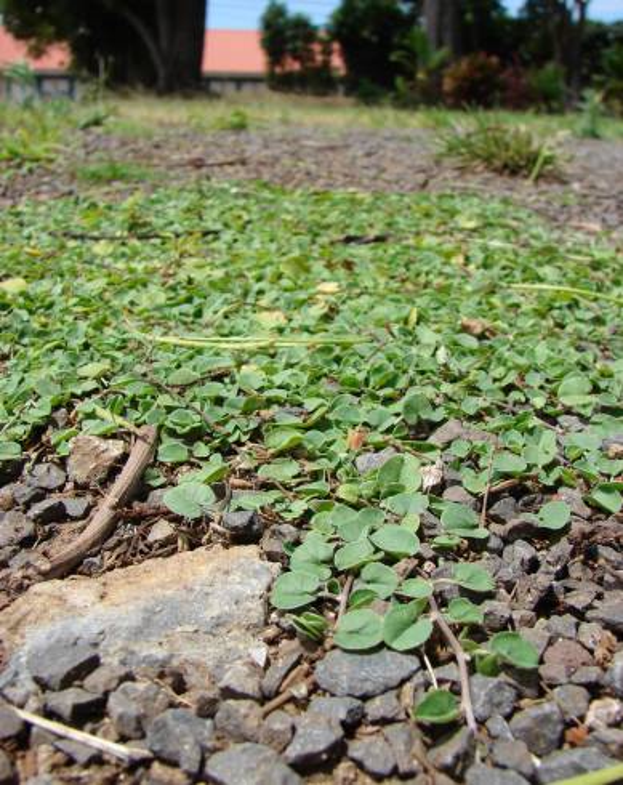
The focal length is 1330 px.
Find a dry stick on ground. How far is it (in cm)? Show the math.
Pixel: (108, 505)
Edges: (56, 577), (157, 431)
Apparent span = √((157 − 56)² + (577 − 431)²) = 178 px
Real span ≈ 7.9 cm
Distance from the camera = focal length × real span ÷ apparent span = 1330 × 7.9 ÷ 178 = 59.0 cm
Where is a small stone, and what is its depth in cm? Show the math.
Pixel: (364, 672)
Edges: (316, 676), (418, 667)
Apparent span = √((418 − 316)² + (676 − 667)²) = 102 px
Real span ≈ 3.8 cm
Distance from the camera = focal length × real span ÷ apparent span = 1330 × 3.8 ÷ 102 = 49.5 cm
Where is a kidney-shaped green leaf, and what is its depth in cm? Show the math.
Pixel: (359, 630)
Edges: (335, 638), (381, 622)
Apparent span = √((381 − 335)² + (638 − 622)²) = 49 px
Real span ≈ 1.9 cm
Distance from the camera = focal length × real span ÷ apparent span = 1330 × 1.9 ÷ 49 = 51.6 cm
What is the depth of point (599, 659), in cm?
51.1
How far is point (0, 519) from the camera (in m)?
0.593
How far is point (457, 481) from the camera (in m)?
0.609
